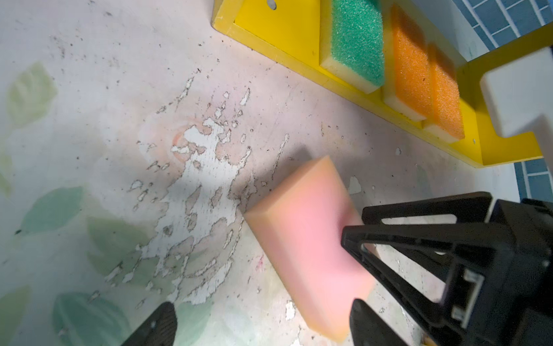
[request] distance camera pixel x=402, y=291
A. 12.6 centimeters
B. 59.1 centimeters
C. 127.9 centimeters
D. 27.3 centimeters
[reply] A
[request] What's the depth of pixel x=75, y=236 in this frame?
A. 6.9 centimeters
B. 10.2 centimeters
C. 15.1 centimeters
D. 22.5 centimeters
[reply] B
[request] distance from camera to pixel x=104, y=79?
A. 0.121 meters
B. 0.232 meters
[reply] A
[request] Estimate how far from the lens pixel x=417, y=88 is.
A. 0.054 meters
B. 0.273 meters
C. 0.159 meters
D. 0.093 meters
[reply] B
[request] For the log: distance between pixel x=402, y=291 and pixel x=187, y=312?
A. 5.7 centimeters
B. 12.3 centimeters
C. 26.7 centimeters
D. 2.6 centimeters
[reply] B
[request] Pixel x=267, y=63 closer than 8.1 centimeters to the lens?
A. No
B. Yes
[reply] A
